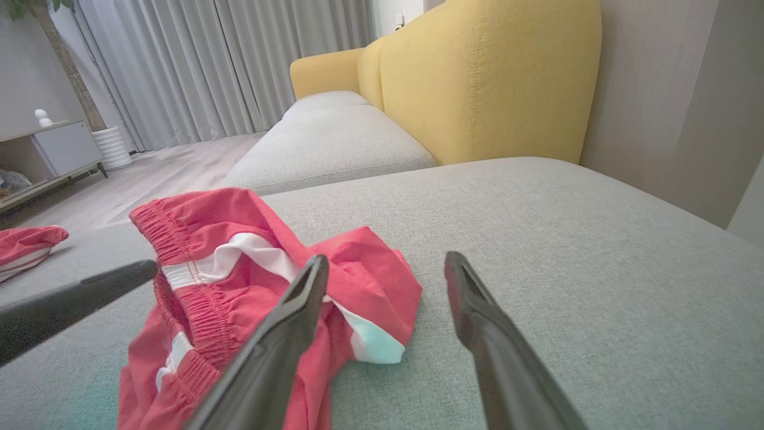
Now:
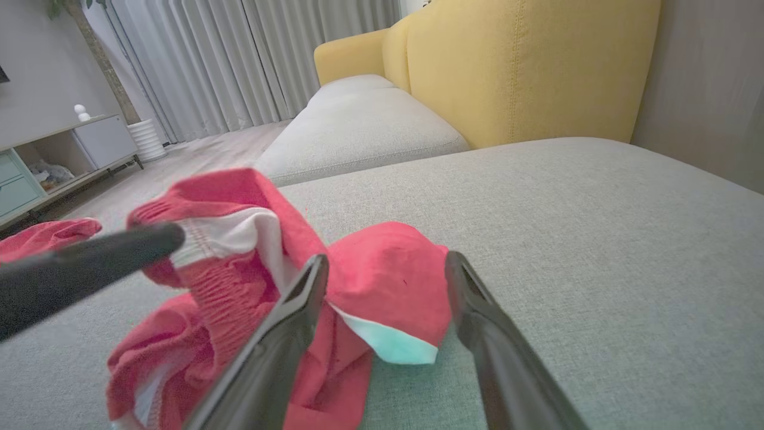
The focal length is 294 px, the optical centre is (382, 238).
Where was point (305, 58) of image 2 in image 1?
[281, 70]
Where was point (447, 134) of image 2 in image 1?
[416, 151]
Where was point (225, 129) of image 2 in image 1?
[197, 139]
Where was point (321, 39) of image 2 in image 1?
[297, 52]
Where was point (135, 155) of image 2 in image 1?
[99, 163]
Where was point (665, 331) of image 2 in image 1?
[582, 320]
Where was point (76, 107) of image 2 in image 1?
[37, 112]
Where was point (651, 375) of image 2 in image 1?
[568, 357]
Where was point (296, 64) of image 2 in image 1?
[272, 77]
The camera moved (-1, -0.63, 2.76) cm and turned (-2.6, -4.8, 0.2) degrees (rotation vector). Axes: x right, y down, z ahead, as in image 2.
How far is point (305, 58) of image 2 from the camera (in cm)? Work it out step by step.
In image 1: (281, 70)
Lens distortion: small
Without the rotation = (281, 70) rotated by (2.6, 4.8, -0.2) degrees = (305, 57)
Disparity in y = 57 - 58 = -1 px, too small to triangulate
Depth ≈ 331.0 cm
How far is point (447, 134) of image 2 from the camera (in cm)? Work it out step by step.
In image 1: (416, 151)
Lens distortion: small
Without the rotation = (416, 151) rotated by (2.6, 4.8, -0.2) degrees = (442, 135)
Disparity in x = 442 - 447 = -5 px, too small to triangulate
Depth ≈ 70.8 cm
